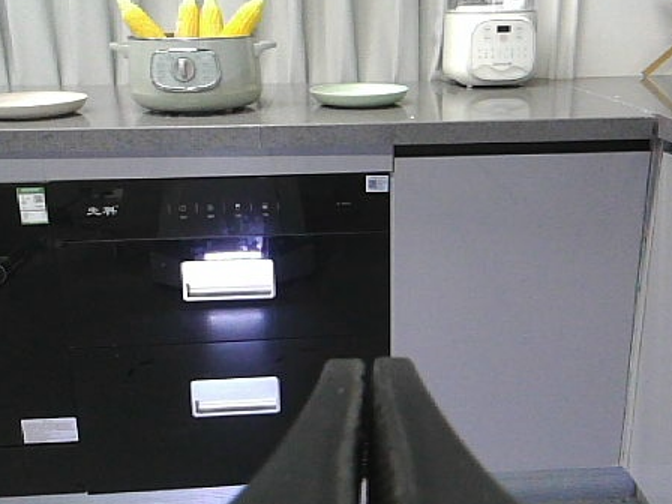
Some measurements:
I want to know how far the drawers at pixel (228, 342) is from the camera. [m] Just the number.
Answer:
1.379
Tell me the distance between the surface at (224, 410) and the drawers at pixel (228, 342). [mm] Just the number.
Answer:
137
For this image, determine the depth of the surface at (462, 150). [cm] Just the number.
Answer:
126.0
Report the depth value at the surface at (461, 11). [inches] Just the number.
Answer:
63.3
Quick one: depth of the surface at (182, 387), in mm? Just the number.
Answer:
1408
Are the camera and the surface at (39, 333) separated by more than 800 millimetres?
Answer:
Yep
